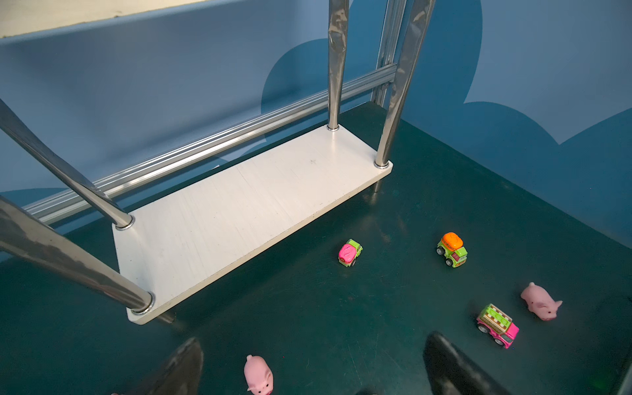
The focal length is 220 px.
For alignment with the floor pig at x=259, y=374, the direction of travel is left.
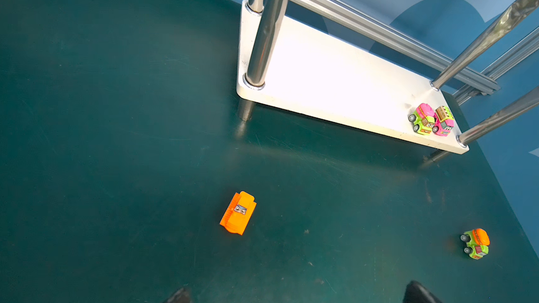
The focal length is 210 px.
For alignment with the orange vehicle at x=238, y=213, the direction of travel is left.
